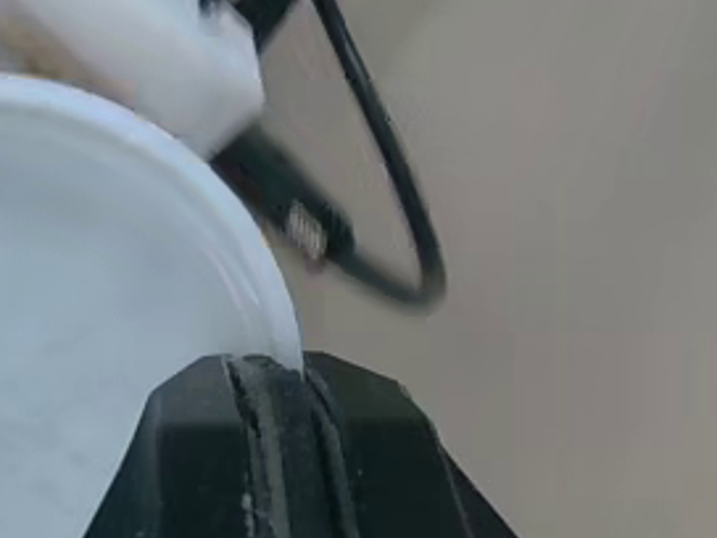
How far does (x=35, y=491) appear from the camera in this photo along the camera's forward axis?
0.104 meters

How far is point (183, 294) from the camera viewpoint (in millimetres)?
103

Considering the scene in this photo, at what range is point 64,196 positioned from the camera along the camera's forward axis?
0.098 metres

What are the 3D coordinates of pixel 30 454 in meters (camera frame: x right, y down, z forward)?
(-0.034, 0.019, 0.104)

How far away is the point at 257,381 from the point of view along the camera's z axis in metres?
0.079

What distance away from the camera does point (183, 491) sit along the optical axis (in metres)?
0.067

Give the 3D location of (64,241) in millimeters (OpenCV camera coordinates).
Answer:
(-29, -3, 100)

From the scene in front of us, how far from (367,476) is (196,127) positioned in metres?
0.079

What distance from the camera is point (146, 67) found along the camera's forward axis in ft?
0.428

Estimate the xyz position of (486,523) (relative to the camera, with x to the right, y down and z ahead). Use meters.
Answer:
(0.008, 0.017, 0.072)

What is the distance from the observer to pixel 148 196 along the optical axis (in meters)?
0.099

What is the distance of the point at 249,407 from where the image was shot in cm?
7.6

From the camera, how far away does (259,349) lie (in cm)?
10.0
